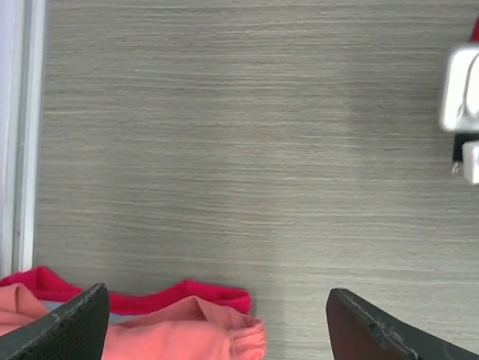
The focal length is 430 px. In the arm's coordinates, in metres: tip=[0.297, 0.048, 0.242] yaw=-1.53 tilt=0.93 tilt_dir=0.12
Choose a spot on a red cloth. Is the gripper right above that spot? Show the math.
Red cloth: at (48, 288)
Spot straight below the gripper: (250, 274)
Error right in the picture ≈ -0.181 m
Error up in the picture ≈ -0.013 m
Picture right, in the arm's axes = (cos(yaw), sin(yaw)) = (cos(-1.53), sin(-1.53)) = (0.041, -0.999)
Picture up, in the arm's axes = (-sin(yaw), cos(yaw)) = (0.999, 0.041)
Move = error right · picture right + error up · picture up = -0.181 · (0.041, -0.999) + (-0.013) · (0.999, 0.041) = (-0.020, 0.180) m
Goal = tip + move = (0.297, 0.048) + (-0.020, 0.180) = (0.277, 0.228) m
Distance to move = √((-0.020)² + 0.180²) = 0.181 m
Lined up (within 0.02 m)? 0.181 ≥ 0.02, so no
